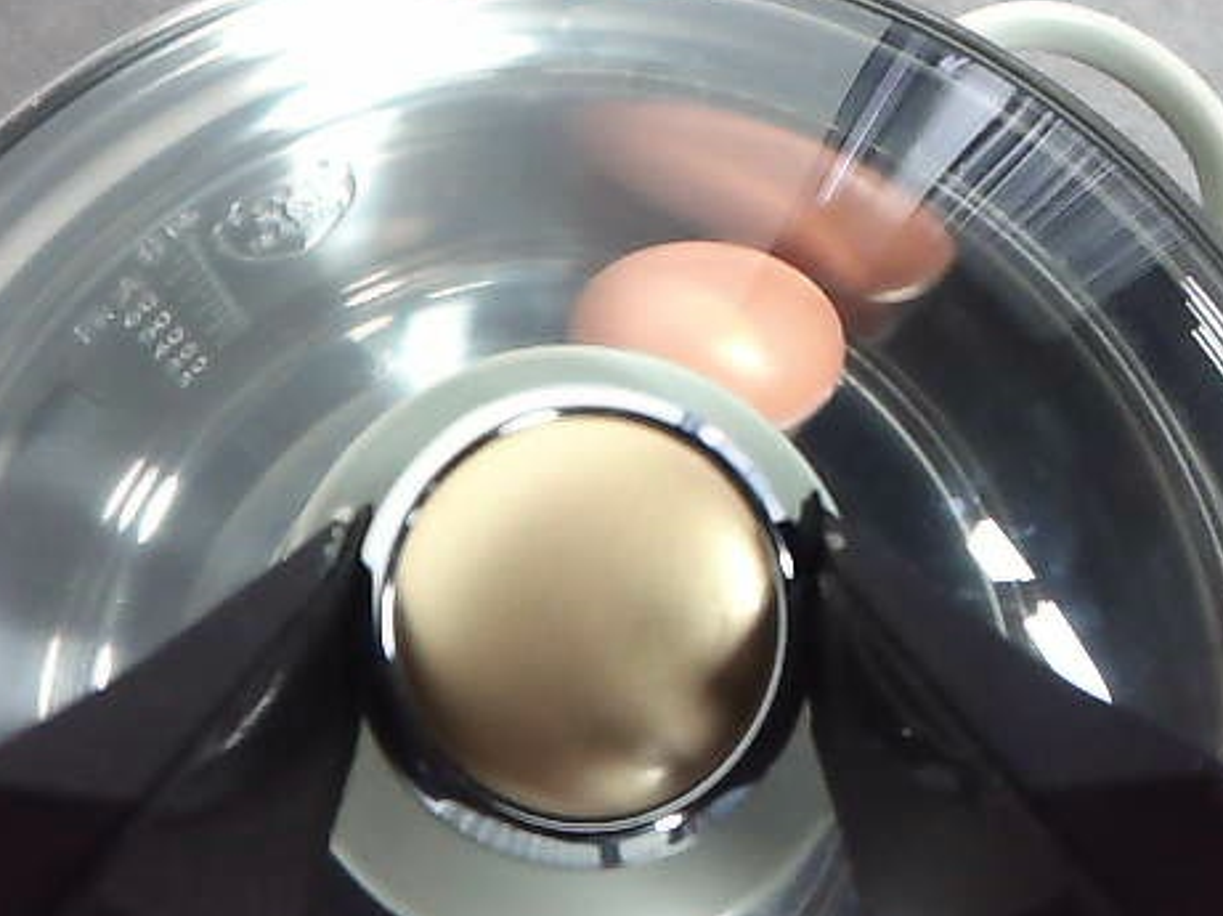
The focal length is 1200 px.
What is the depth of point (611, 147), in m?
0.209
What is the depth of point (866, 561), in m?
0.114
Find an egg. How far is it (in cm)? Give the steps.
Position in the image: (717, 309)
Edge pixels: (605, 268), (841, 369)
Span in the image = √((841 − 605)² + (369 − 268)²) = 257 px
Actual span ≈ 4.6 cm
Distance from the camera = focal length × actual span / span in the image = 1200 × 4.6 / 257 = 21.5 cm
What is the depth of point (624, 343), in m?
0.197
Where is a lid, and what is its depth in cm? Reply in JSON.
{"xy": [359, 176], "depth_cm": 20.4}
